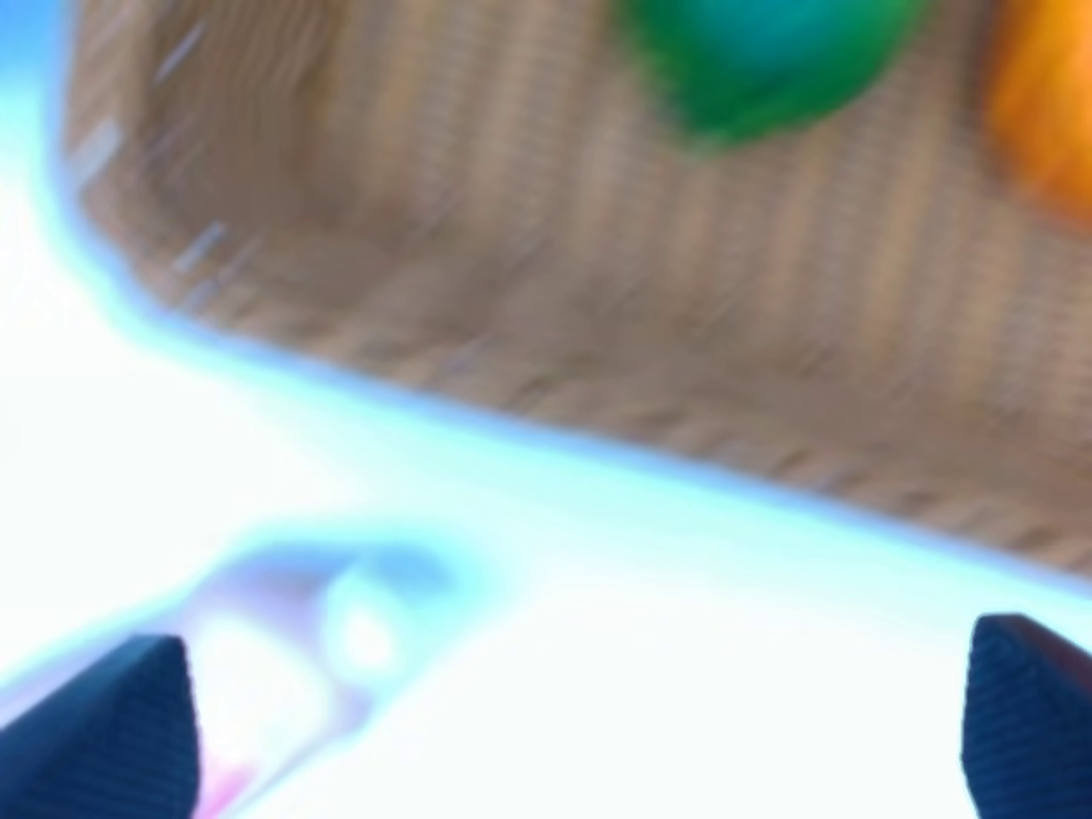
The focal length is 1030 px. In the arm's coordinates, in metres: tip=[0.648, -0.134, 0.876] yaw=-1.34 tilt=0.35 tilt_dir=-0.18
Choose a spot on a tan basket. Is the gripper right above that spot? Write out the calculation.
Tan basket: at (430, 195)
Spot straight below the gripper: (478, 500)
Offset right in the picture ~ -0.011 m
Offset up in the picture ~ 0.076 m
Picture right, in the arm's axes = (cos(yaw), sin(yaw)) = (cos(-1.34), sin(-1.34)) = (0.229, -0.973)
Picture up, in the arm's axes = (-sin(yaw), cos(yaw)) = (0.973, 0.229)
Move = offset right * picture right + offset up * picture up = -0.011 * (0.229, -0.973) + 0.076 * (0.973, 0.229) = (0.071, 0.028) m
Goal = tip + move = (0.648, -0.134) + (0.071, 0.028) = (0.719, -0.106) m
Length of the move = sqrt(0.071**2 + 0.028**2) = 0.076 m
Lined up (within 0.02 m)? 0.076 >= 0.02, so no
